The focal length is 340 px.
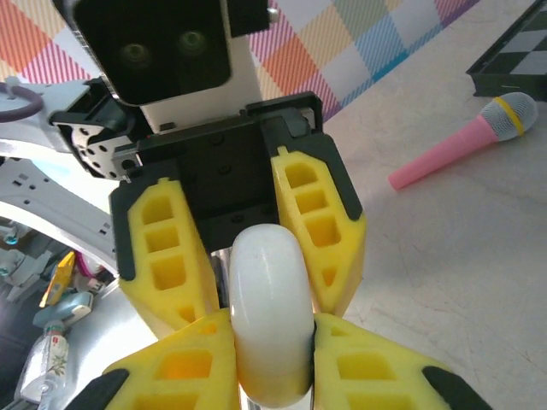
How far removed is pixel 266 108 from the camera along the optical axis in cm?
15.3

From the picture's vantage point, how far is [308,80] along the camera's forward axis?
2.313 ft

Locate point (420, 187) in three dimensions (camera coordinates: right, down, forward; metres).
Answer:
(0.197, -0.024, 0.438)

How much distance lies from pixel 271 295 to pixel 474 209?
1.230ft

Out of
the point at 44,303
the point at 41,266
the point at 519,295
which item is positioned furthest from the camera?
the point at 41,266

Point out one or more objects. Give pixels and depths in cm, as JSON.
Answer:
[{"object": "white charging case", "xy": [269, 317], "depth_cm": 7.3}]

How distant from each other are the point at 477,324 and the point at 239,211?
267 millimetres

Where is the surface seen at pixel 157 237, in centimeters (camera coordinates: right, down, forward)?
(-3.8, 1.0, 11.3)

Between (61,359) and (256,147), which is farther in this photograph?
(61,359)

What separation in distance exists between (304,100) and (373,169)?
0.390 m

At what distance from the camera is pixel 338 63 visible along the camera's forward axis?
0.699 metres

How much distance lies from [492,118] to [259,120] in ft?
1.186

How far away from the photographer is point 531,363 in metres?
0.262

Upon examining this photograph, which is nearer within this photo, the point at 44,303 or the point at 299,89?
the point at 299,89

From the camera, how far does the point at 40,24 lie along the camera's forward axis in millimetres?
560

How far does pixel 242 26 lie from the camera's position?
118mm

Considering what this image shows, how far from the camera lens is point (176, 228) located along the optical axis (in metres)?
0.113

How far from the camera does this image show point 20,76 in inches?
23.27
